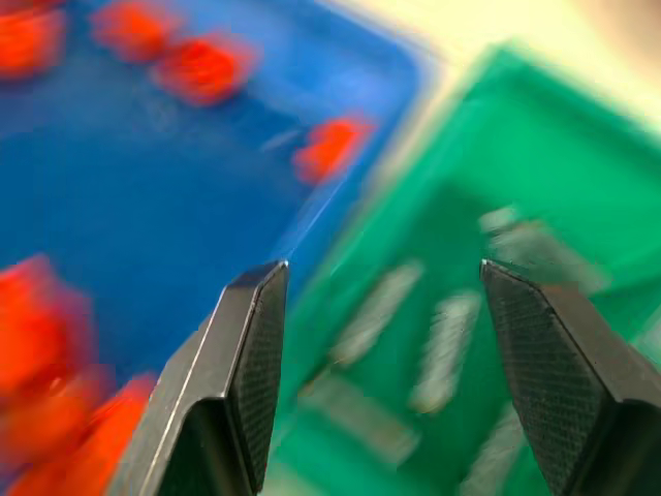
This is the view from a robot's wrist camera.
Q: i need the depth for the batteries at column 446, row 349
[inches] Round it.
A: Around 7 in.
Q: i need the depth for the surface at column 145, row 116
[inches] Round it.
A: Around 8 in.
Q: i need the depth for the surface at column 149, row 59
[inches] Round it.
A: Around 8 in.
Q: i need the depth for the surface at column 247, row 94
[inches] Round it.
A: Around 8 in.
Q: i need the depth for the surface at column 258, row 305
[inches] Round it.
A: Around 3 in.
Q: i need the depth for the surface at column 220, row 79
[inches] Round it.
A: Around 8 in.
